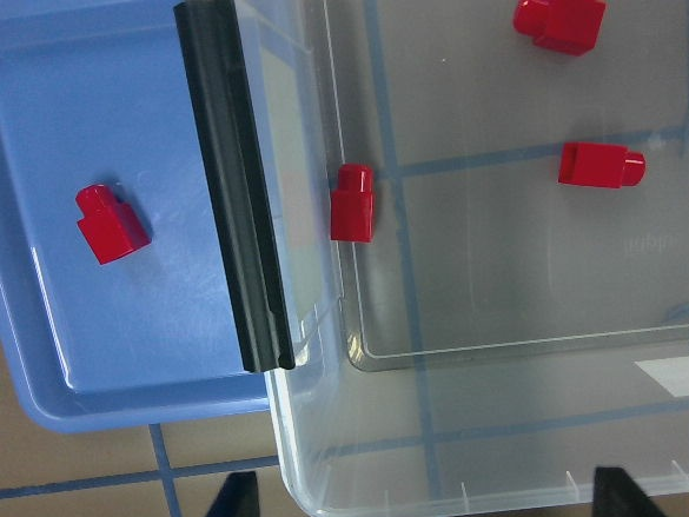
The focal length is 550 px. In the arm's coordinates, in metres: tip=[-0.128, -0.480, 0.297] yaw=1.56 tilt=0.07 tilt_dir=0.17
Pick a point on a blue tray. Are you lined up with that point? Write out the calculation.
Blue tray: at (126, 342)
Where the gripper would land: (393, 291)
Error right in the image ~ -0.225 m
Error up in the image ~ -0.039 m
Image right, in the arm's axes = (cos(yaw), sin(yaw)) = (cos(1.56), sin(1.56)) = (0.011, 1.000)
Image up, in the arm's axes = (-sin(yaw), cos(yaw)) = (-1.000, 0.011)
Move = error right * image right + error up * image up = -0.225 * (0.011, 1.000) + (-0.039) * (-1.000, 0.011) = (0.037, -0.225) m
Target = tip + move = (-0.128, -0.480) + (0.037, -0.225) = (-0.091, -0.705) m
Distance to move = sqrt(0.037**2 + (-0.225)**2) = 0.228 m
Lined up (within 0.02 m)? 0.228 >= 0.02, so no
